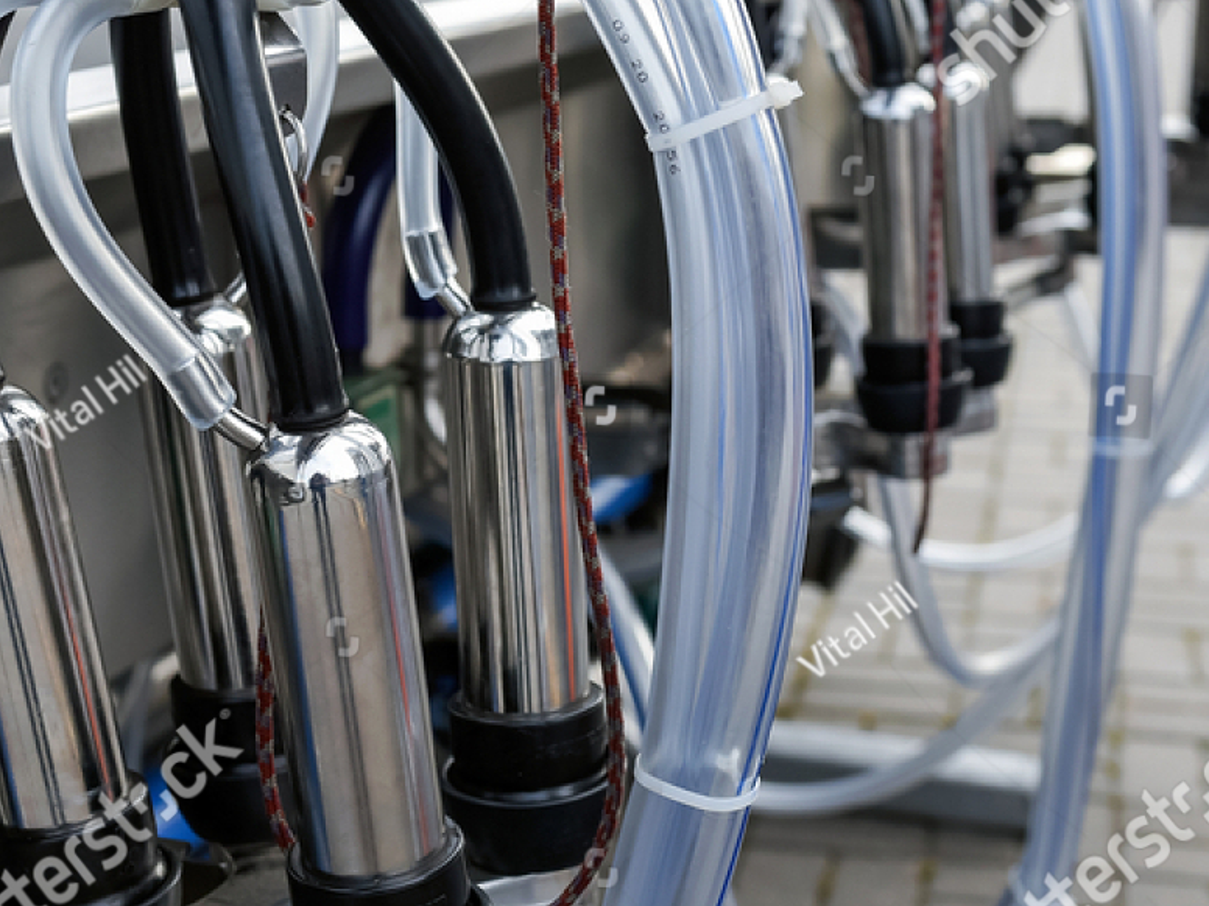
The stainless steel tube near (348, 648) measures 0.045 m across.
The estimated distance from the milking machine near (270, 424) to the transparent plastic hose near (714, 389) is 0.151 m.
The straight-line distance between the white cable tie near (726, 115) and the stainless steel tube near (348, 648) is 0.201 m.
